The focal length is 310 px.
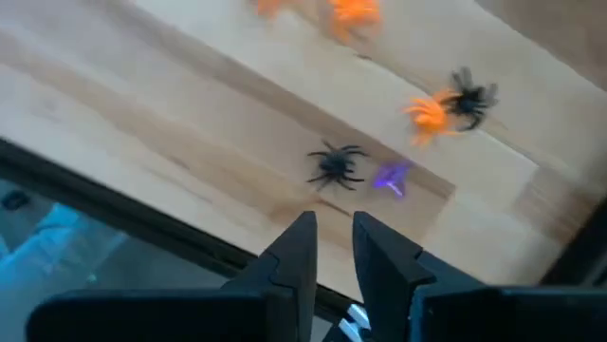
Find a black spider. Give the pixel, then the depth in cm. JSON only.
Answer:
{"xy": [334, 165], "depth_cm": 18.1}

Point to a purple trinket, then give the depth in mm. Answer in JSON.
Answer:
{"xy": [391, 178], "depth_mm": 185}

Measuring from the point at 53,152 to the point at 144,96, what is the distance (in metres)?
0.062

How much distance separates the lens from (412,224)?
0.634ft

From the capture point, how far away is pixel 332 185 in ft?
0.604

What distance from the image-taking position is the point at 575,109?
17.9cm

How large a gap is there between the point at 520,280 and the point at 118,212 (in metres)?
0.263

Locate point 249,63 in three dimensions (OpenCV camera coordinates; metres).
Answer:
(-0.031, -0.058, 0.165)

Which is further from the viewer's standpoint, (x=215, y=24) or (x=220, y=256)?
(x=220, y=256)

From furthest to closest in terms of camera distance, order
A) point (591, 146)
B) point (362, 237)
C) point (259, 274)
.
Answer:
point (591, 146) → point (362, 237) → point (259, 274)

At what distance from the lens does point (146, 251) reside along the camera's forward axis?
7.62 inches

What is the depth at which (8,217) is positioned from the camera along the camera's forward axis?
182 mm

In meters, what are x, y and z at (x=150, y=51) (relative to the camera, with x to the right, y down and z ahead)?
(-0.083, -0.063, 0.160)

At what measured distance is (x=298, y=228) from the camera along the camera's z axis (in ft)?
0.292

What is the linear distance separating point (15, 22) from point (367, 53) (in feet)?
0.589

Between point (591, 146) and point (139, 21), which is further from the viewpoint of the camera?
point (591, 146)

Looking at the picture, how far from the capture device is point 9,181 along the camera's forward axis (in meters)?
0.172

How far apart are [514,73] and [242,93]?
15.3cm

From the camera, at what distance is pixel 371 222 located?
0.094 m
